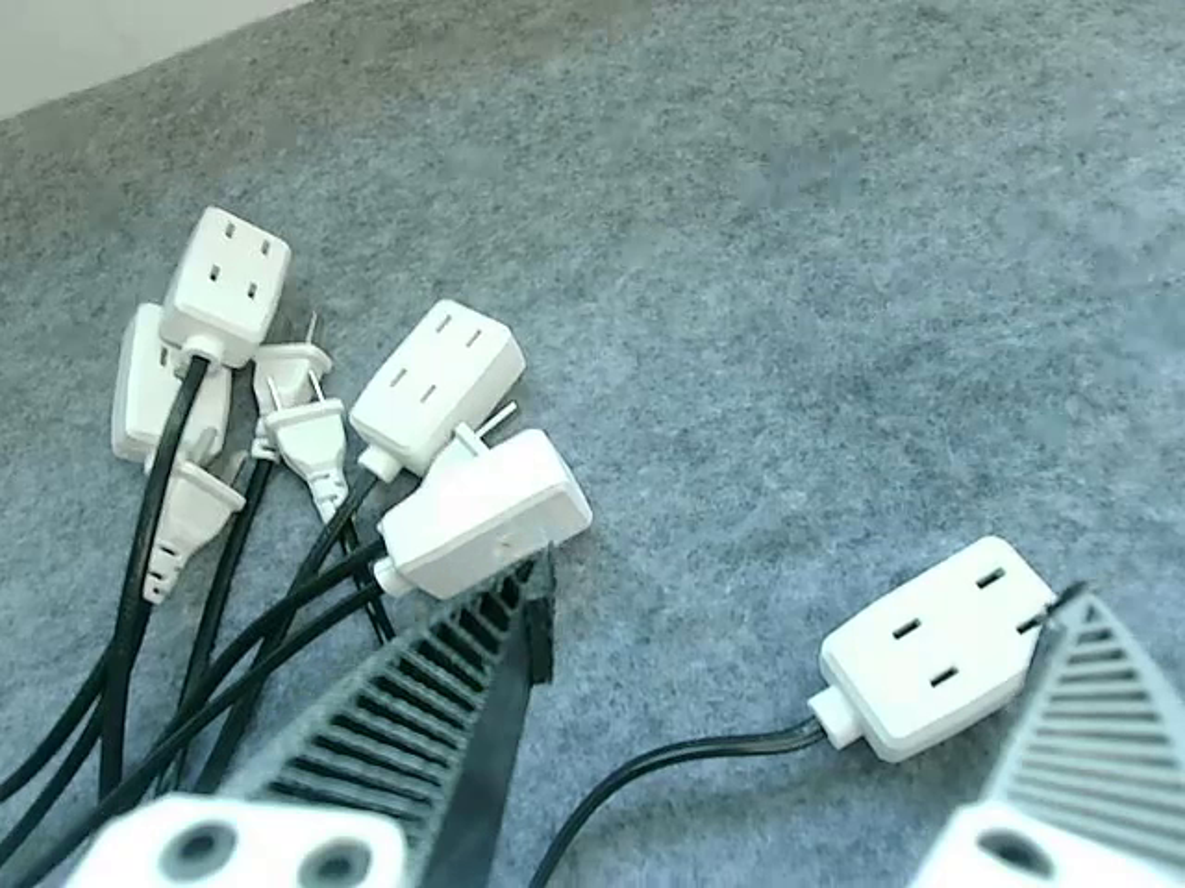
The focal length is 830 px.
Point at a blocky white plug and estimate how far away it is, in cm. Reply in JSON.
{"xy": [486, 513], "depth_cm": 21.6}
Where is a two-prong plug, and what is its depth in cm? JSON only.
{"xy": [306, 433], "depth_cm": 26.7}
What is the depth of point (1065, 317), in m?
0.261
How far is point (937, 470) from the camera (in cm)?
24.0
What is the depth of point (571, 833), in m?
0.200
